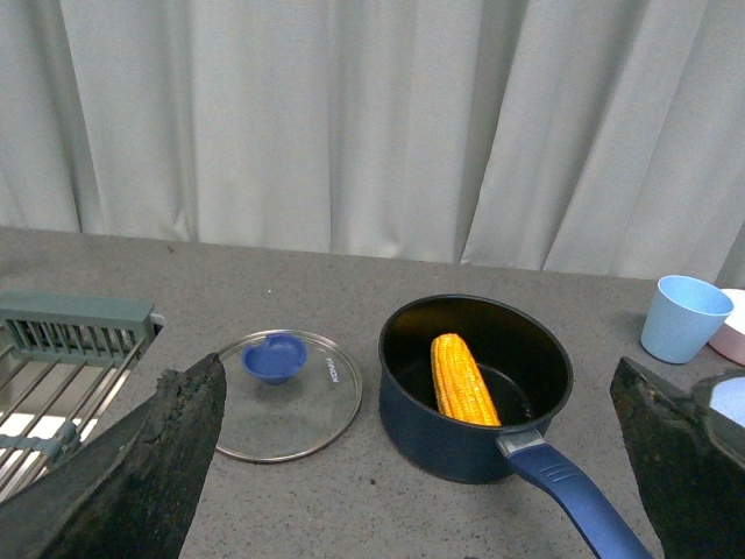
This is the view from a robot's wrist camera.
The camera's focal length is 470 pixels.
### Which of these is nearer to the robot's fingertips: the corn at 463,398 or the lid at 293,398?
Of the lid at 293,398 and the corn at 463,398, the fingertips are closer to the corn.

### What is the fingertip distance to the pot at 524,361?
The gap from the gripper tips to the pot at 524,361 is around 40.9 centimetres.

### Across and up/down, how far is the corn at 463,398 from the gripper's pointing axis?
The in-plane displacement from the gripper axis to the corn at 463,398 amounts to 6.9 centimetres right and 21.4 centimetres down.

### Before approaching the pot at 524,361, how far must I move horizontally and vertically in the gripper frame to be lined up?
Aligning the claw with the pot at 524,361 in gripper coordinates takes 14.8 centimetres right and 24.0 centimetres down.

